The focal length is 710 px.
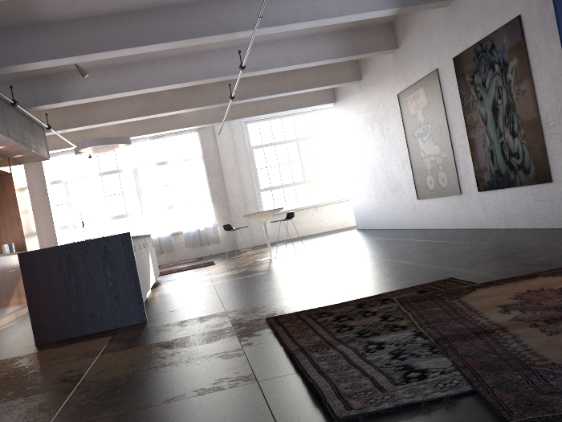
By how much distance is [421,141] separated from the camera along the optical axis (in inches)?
514

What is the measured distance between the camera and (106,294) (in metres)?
7.47

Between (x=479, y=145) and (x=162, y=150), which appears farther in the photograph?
(x=162, y=150)

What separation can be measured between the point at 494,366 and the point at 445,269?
3.94 meters

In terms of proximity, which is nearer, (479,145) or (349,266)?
(349,266)

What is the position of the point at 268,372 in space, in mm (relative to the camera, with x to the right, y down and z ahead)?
(-68, 898, 3958)

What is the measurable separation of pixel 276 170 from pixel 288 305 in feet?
50.7

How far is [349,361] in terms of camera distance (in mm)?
3760

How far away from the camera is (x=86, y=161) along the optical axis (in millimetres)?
20857

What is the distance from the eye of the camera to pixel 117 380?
4607 millimetres

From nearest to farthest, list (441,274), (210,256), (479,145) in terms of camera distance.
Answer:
(441,274), (479,145), (210,256)

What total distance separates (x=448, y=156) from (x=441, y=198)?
98 cm

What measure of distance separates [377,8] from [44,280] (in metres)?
6.06

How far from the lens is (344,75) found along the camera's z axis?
53.1ft

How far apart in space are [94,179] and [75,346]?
14792 mm

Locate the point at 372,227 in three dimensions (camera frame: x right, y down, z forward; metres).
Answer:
(2.30, 0.40, 17.74)

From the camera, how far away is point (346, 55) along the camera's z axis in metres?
13.2

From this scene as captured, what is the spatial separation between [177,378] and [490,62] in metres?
7.17

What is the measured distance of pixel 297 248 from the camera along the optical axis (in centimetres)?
1562

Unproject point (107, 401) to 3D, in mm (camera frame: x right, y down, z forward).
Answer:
(-974, 1073, 4045)

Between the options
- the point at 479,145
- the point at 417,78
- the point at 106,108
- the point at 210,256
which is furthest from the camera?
the point at 210,256

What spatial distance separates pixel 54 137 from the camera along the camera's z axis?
18113 millimetres

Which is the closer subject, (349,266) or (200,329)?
(200,329)
